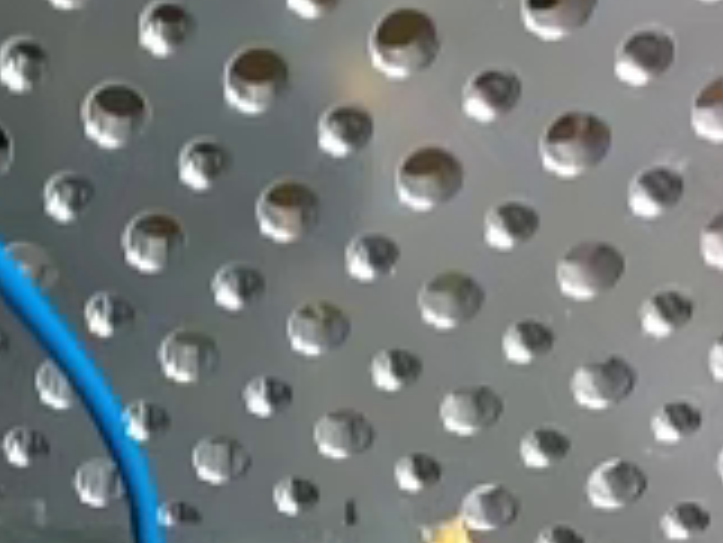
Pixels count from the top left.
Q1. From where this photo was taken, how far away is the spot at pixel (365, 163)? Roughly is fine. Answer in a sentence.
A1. From the lens, the spot at pixel (365, 163) is about 19 cm away.

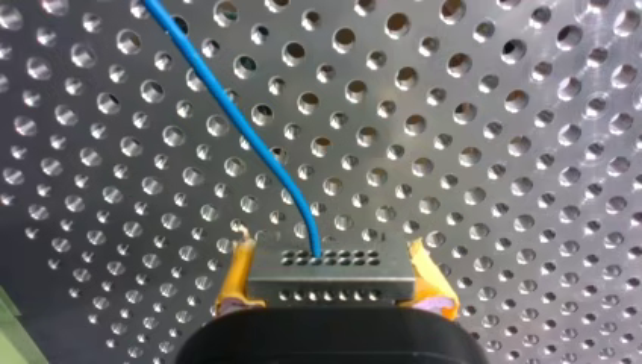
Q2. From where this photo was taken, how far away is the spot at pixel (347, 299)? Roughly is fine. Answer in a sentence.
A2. From the lens, the spot at pixel (347, 299) is about 11 cm away.

